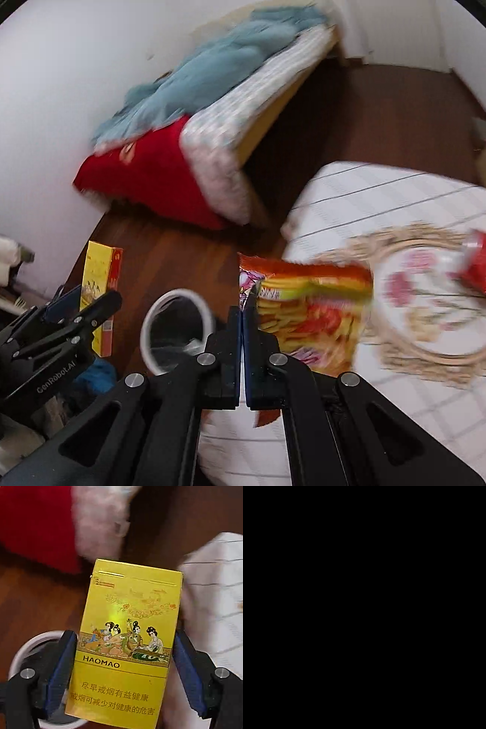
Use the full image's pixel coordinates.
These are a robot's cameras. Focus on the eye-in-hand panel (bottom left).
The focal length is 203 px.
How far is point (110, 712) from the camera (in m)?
0.10
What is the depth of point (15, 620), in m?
0.79
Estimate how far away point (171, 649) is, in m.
0.11
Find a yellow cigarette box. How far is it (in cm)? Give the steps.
Location: (125, 647)
Opposite edges: (78, 635), (171, 654)
Size in the image = √((171 − 78)² + (654 − 635)²) = 95 px
Real size ≈ 5.7 cm
Distance = focal length × real size ÷ size in the image = 203 × 5.7 ÷ 95 = 12.2 cm
